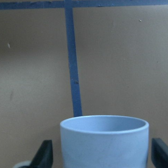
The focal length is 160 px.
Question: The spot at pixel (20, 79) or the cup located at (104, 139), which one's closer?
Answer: The cup located at (104, 139).

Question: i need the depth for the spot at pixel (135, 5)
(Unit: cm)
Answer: The depth is 21.7 cm.

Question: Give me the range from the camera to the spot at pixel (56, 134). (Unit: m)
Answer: The camera is 0.188 m from the spot at pixel (56, 134).

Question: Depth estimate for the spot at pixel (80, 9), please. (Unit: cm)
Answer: Around 21.1 cm.

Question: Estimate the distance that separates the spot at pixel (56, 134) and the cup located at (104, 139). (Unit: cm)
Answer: My estimate is 7.2 cm.

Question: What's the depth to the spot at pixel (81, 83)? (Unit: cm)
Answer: 19.8 cm, roughly.

